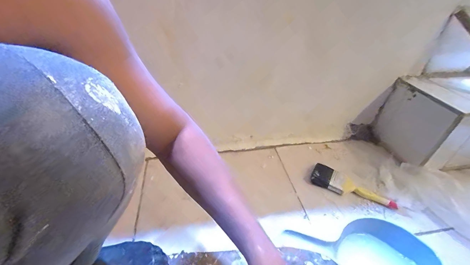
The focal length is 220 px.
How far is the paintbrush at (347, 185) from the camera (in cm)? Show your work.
Opposite edges: (312, 171), (397, 206)
Physical span across the view ≈ 24.9 cm
Span in pixels = √((397 - 312)² + (206 - 171)²) = 92 px
Depth = focal length · physical span / span in pixels = 220 · 24.9 / 92 = 59.5 cm
